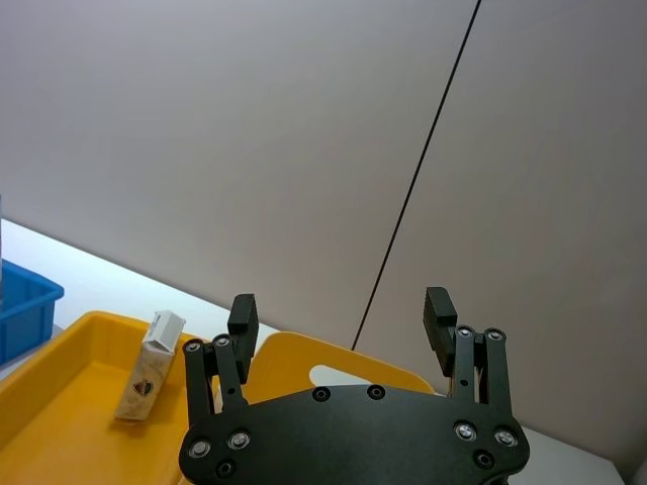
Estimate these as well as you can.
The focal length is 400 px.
The range from the camera to the point at [160, 22] is 21.7 inches.
The point at [555, 78] sits 18.0 inches from the camera.
As far as I can tell, the point at [56, 275] is 24.5 inches from the camera.
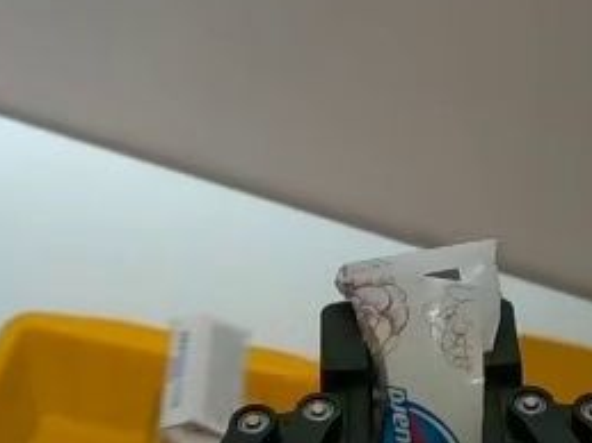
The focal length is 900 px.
The range from the camera to the point at [442, 279] is 6.6 inches.
The point at [376, 247] sits 24.2 inches from the camera.
As far as I can tell, the point at [316, 190] is 24.6 inches from the camera.
